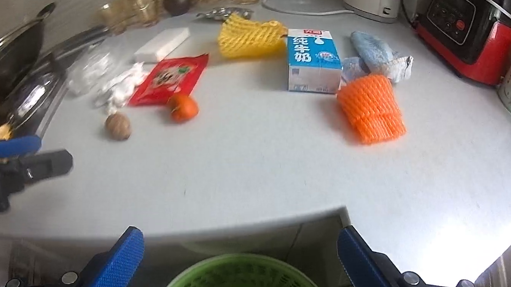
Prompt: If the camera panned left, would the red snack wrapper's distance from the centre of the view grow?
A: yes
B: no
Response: B: no

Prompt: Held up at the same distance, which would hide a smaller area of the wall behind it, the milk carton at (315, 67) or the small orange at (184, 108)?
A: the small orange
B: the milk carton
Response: A: the small orange

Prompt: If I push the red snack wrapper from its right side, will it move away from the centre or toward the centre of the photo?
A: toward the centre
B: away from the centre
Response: B: away from the centre

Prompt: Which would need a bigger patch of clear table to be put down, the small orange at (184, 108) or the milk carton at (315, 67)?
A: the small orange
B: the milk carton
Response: B: the milk carton

